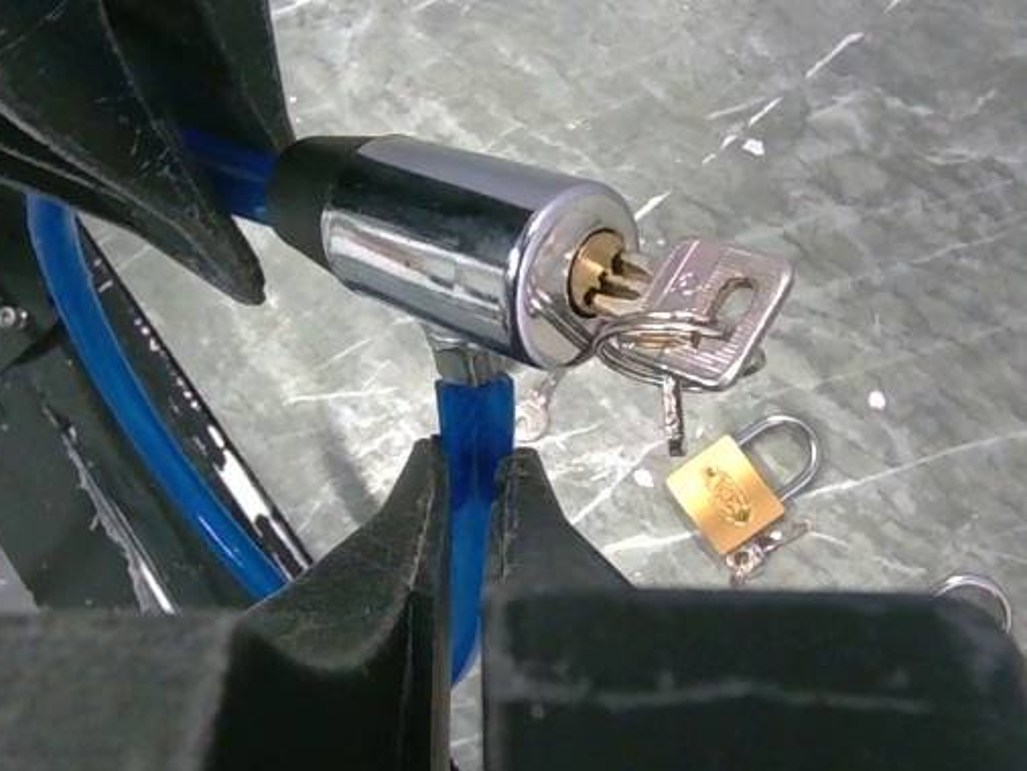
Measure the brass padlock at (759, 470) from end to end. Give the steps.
Real size ≈ 5.9 cm
Edges: (692, 519), (814, 431)
Apparent size = √((814 - 692)² + (519 - 431)²) = 150 px
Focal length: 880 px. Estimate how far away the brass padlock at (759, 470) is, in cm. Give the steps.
Distance = focal length × real size / apparent size = 880 × 5.9 / 150 = 34.6 cm
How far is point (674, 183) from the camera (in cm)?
36.6
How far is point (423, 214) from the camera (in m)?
0.12
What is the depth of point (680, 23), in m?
0.37
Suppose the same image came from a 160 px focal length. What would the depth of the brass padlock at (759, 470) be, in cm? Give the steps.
Distance = focal length × real size / apparent size = 160 × 5.9 / 150 = 6.3 cm
